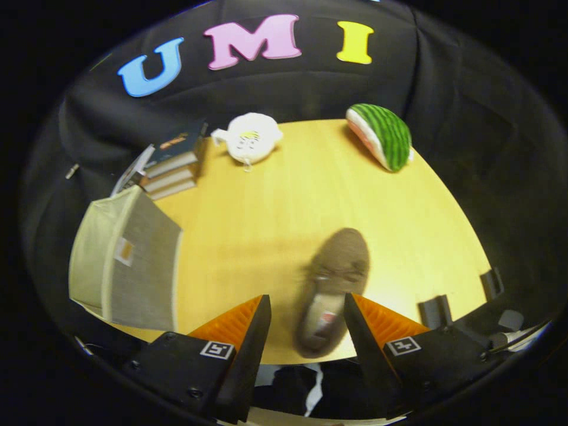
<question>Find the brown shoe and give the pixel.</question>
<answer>(331,293)</answer>
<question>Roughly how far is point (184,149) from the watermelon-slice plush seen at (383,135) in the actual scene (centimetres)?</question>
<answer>50 centimeters</answer>
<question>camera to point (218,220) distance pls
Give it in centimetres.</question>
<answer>42 centimeters</answer>
